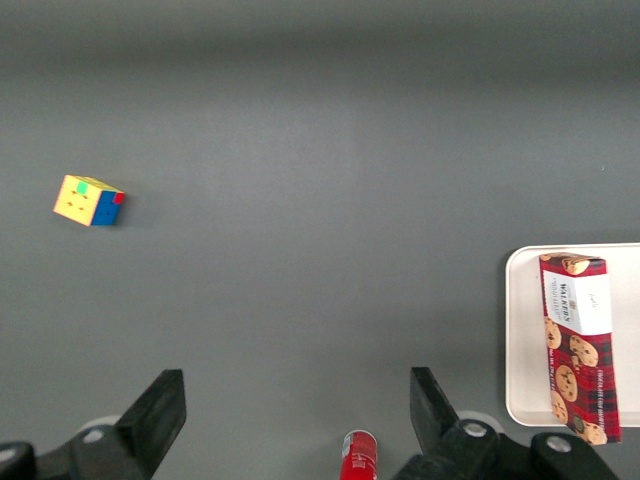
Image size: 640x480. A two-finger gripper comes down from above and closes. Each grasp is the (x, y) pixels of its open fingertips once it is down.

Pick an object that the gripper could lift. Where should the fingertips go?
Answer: [[86, 229], [104, 174]]

